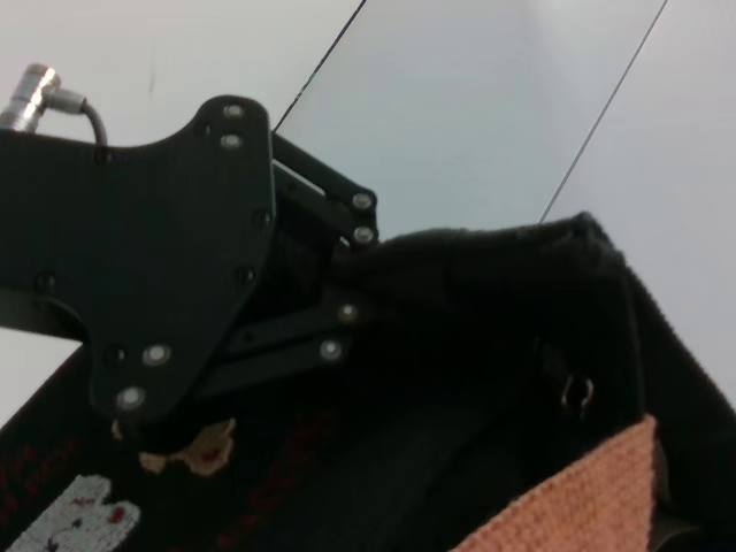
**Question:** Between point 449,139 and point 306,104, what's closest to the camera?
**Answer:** point 449,139

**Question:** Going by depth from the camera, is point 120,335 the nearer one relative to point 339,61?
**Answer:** yes

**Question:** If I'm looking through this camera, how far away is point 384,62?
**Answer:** roughly 780 millimeters

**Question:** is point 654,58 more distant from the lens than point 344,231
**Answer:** yes

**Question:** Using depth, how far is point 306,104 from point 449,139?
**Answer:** roughly 203 millimeters

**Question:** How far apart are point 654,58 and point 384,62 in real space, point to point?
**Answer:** roughly 287 millimeters

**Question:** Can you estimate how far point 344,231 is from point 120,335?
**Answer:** roughly 49 millimeters

